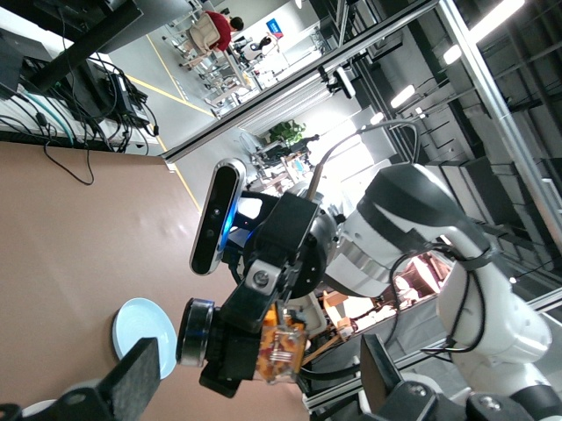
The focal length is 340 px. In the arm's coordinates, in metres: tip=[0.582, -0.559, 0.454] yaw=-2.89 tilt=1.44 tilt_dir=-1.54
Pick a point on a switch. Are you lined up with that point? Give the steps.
Switch: pixel (283, 352)
Going straight down, the gripper lands: left of the image
Error right in the image ≈ 0.086 m
Error up in the image ≈ 0.098 m
Image right, in the arm's axes = (cos(yaw), sin(yaw)) = (cos(-2.89), sin(-2.89)) = (-0.969, -0.249)
Image up, in the arm's axes = (-sin(yaw), cos(yaw)) = (0.249, -0.969)
Move = error right * image right + error up * image up = 0.086 * (-0.969, -0.249) + 0.098 * (0.249, -0.969) = (-0.059, -0.116) m
Target = tip + move = (0.582, -0.559) + (-0.059, -0.116) = (0.523, -0.675) m
Length of the move = sqrt((-0.059)^2 + (-0.116)^2) = 0.130 m
Lined up (within 0.02 m)? 0.130 >= 0.02, so no
